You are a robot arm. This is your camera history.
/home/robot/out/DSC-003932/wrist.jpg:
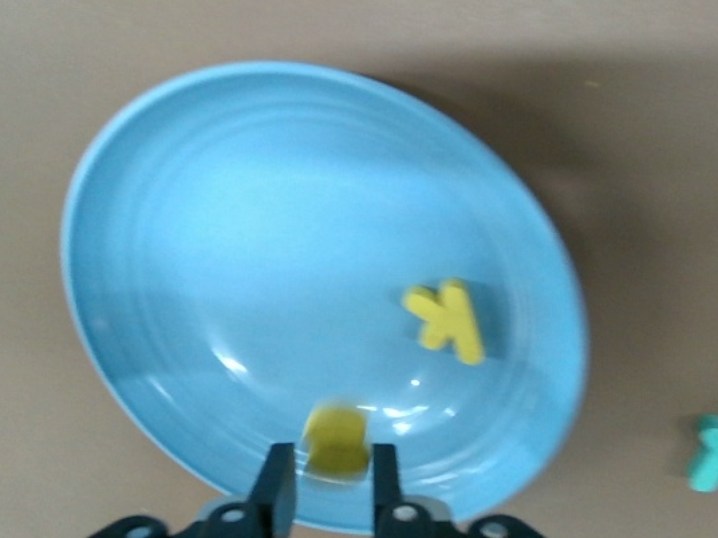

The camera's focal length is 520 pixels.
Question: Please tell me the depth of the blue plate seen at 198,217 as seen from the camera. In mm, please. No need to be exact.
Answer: 198 millimeters.

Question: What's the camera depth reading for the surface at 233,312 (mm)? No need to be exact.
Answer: 215 millimeters.

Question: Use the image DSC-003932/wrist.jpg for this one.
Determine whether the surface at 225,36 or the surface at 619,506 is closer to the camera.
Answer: The surface at 225,36.

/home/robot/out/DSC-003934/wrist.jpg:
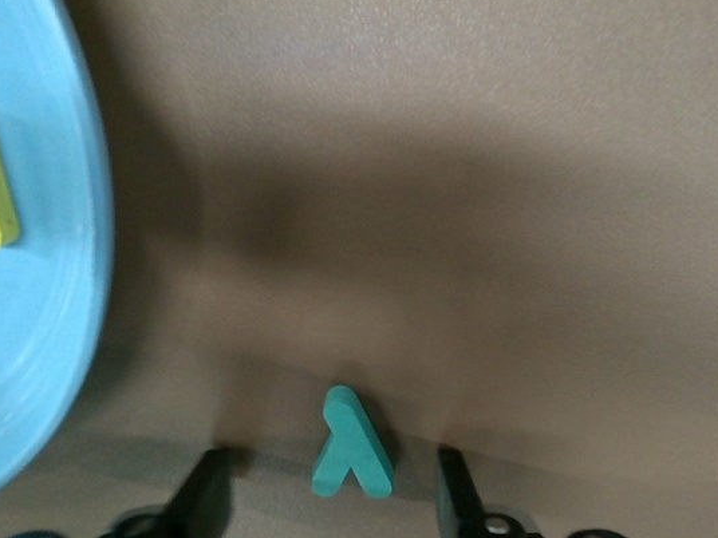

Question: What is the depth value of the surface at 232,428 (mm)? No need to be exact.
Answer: 148 millimeters.

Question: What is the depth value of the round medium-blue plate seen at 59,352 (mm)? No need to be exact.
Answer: 116 millimeters.

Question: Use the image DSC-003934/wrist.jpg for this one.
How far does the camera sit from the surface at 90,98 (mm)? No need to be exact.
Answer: 94 millimeters.

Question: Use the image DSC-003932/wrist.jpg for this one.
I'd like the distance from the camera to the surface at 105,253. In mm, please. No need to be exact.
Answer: 204 millimeters.

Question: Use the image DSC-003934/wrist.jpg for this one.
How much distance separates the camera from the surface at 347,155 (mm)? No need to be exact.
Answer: 121 millimeters.

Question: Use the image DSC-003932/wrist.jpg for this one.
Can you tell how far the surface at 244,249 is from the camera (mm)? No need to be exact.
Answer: 201 millimeters.

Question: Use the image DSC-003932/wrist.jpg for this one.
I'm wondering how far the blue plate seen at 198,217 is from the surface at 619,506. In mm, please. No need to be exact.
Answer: 212 millimeters.

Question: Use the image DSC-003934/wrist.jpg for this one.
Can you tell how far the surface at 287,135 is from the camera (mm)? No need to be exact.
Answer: 120 millimeters.

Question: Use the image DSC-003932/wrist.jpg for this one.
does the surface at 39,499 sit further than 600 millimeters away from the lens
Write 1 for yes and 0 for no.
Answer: 0

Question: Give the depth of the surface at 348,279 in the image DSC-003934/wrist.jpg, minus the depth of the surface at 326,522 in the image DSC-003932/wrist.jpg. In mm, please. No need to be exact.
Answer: -97 millimeters.

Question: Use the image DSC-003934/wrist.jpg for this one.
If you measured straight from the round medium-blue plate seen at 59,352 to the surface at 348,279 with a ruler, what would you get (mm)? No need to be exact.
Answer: 69 millimeters.

